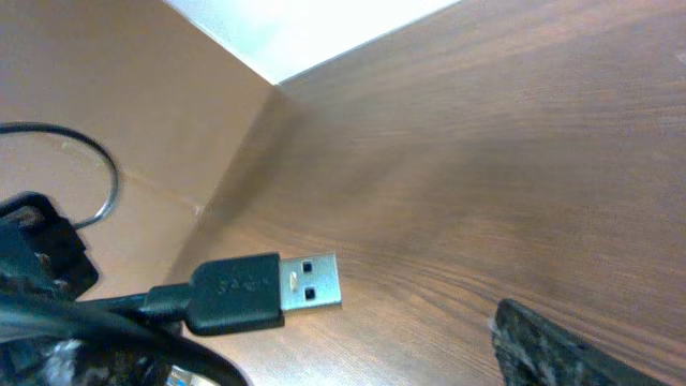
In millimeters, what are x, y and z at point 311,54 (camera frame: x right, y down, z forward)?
(-66, -316, 800)

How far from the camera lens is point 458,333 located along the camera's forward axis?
0.853 ft

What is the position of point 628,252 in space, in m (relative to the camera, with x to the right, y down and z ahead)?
(0.173, 0.037, 0.207)

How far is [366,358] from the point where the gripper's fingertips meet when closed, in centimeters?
24.7

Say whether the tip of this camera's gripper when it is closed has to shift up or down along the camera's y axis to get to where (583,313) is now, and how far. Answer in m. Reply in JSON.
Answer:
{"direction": "down", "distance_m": 0.039}

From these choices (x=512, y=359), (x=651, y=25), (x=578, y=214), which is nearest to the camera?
(x=512, y=359)

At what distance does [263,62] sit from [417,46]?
1.776 ft

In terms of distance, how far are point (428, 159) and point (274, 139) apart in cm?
48.6

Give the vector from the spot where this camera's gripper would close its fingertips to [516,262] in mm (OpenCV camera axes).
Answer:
(129, 17, 159)

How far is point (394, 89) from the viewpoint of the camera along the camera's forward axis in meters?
0.503

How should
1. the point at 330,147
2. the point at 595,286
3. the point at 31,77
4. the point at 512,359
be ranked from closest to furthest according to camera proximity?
the point at 512,359, the point at 595,286, the point at 330,147, the point at 31,77

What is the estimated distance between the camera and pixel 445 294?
11.20 inches

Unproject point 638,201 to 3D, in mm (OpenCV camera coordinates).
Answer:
(187, 6, 216)

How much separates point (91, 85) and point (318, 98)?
0.516m

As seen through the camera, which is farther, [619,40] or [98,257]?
[98,257]

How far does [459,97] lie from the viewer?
1.288 ft

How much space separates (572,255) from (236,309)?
0.754 feet

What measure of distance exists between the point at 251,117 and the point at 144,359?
958 mm

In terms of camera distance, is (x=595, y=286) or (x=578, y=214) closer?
(x=595, y=286)

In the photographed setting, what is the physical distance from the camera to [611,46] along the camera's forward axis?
0.281 meters

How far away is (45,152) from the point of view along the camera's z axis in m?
0.731

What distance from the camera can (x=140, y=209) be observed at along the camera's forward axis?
2.752 feet

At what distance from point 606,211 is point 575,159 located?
4.9 cm

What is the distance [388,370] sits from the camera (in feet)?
0.945

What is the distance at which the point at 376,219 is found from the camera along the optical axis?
0.394 metres

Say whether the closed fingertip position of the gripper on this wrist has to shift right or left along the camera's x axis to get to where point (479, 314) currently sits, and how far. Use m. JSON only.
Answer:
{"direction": "right", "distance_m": 0.103}

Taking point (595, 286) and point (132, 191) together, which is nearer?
point (595, 286)
